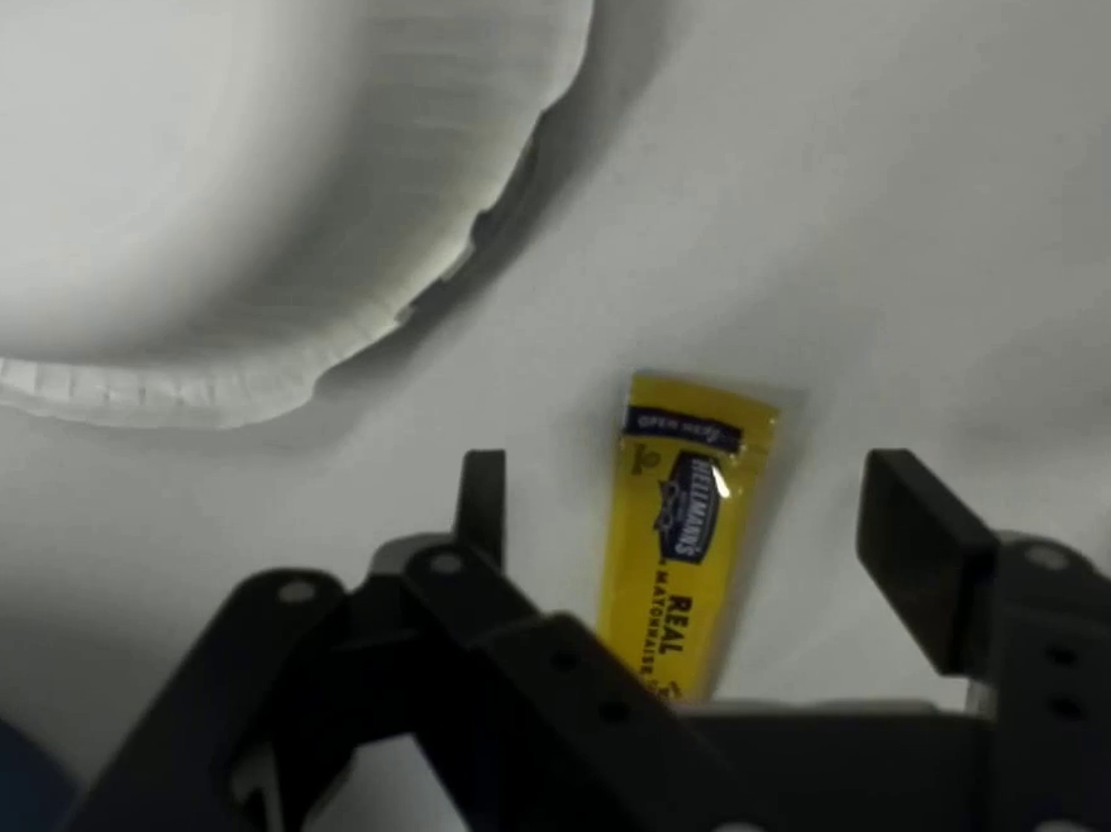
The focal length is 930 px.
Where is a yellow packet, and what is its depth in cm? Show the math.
Position in the image: (697, 431)
Opposite edges: (612, 523), (735, 556)
Size in the image = √((735 - 612)² + (556 - 523)²) = 127 px
True size ≈ 2.5 cm
Distance = focal length · true size / size in the image = 930 · 2.5 / 127 = 18.3 cm
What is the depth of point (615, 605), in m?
0.193
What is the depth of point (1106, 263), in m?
0.165
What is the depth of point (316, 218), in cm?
12.3
